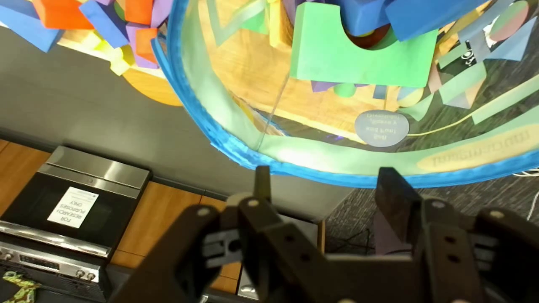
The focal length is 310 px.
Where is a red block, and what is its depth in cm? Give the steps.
Position in the image: (137, 18)
Edge pixels: (124, 11), (151, 12)
Apparent size = √((151 − 124)² + (12 − 11)²) = 27 px
Physical size ≈ 3.6 cm
Distance from the camera = focal length × physical size ÷ apparent size = 310 × 3.6 ÷ 27 = 41.3 cm
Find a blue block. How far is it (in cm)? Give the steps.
Position in the image: (102, 16)
Edge pixels: (96, 30), (117, 14)
Apparent size = √((117 − 96)² + (30 − 14)²) = 26 px
Physical size ≈ 4.1 cm
Distance from the camera = focal length × physical size ÷ apparent size = 310 × 4.1 ÷ 26 = 48.9 cm
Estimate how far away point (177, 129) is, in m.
2.07
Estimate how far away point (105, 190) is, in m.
2.23
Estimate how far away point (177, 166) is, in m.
2.38
